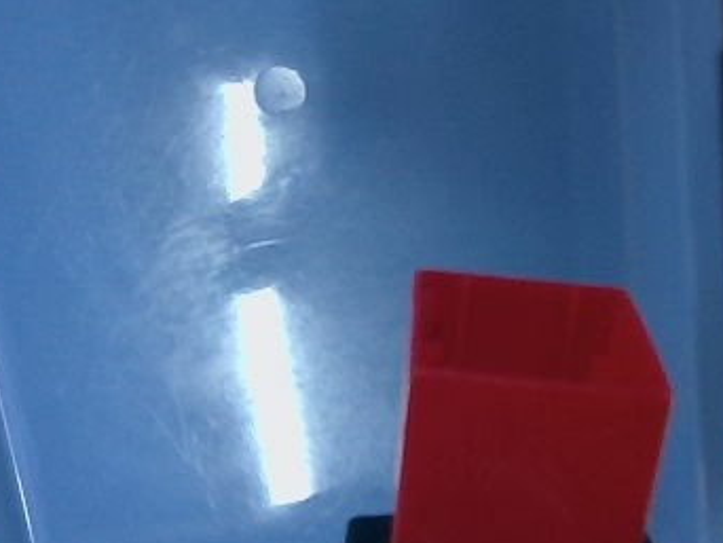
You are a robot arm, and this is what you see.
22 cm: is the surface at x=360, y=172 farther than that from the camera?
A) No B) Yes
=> B)
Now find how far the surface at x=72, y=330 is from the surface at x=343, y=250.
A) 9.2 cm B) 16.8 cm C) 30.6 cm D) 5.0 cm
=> A)
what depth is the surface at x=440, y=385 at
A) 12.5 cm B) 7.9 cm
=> A)
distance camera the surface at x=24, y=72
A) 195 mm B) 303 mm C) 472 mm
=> B)
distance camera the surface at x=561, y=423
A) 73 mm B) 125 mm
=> B)
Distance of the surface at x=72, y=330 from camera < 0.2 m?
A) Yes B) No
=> B)
